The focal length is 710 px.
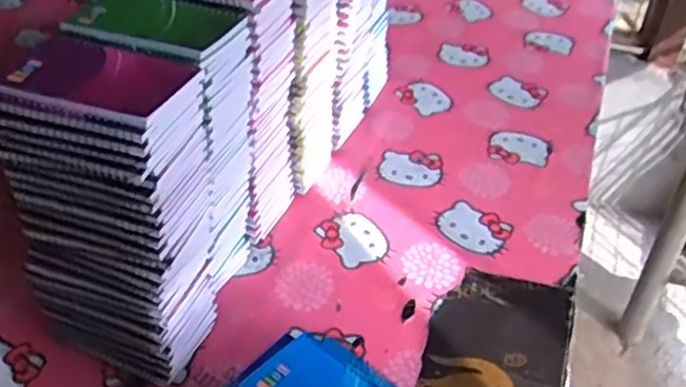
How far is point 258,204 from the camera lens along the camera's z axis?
2.522 ft

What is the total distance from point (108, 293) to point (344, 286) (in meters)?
0.257

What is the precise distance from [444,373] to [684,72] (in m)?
1.926

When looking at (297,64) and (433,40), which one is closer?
(297,64)

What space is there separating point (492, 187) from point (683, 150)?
1.775 metres

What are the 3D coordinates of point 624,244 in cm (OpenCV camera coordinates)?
(88.3, 15.8, 229.2)

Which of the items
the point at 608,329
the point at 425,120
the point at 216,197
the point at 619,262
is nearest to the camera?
the point at 216,197

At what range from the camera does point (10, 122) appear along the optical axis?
495 millimetres

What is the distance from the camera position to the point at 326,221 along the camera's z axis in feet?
2.732

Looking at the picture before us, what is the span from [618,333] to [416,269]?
1.399m

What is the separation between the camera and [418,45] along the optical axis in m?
1.146

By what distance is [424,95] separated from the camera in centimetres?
107.0

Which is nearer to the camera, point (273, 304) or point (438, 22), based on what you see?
point (273, 304)

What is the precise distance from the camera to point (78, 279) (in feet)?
1.948

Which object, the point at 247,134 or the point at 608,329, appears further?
the point at 608,329

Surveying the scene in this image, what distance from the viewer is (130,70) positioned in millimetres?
529

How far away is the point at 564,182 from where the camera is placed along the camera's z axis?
92.4 centimetres

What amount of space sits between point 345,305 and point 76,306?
10.37 inches

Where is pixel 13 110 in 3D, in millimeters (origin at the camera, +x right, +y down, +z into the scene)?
(-231, -58, 490)

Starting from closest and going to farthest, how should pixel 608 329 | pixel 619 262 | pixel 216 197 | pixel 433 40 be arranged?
pixel 216 197 < pixel 433 40 < pixel 608 329 < pixel 619 262

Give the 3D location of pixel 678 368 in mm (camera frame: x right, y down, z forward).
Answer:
(872, 455, 1916)

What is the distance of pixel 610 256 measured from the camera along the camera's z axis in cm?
227.7

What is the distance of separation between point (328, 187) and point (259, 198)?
0.140 meters
